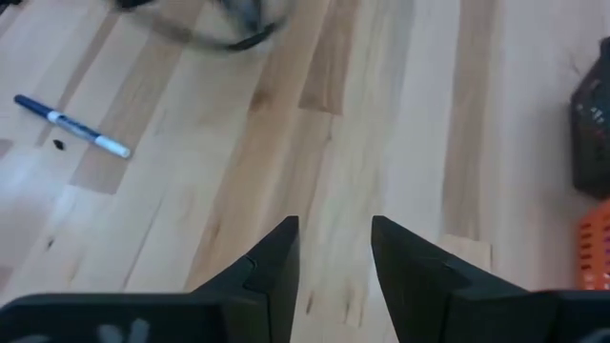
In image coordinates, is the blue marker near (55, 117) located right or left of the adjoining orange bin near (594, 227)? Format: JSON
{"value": "left"}

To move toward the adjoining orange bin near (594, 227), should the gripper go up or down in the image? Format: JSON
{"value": "down"}

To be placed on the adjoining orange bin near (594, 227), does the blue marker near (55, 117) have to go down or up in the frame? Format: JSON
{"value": "down"}

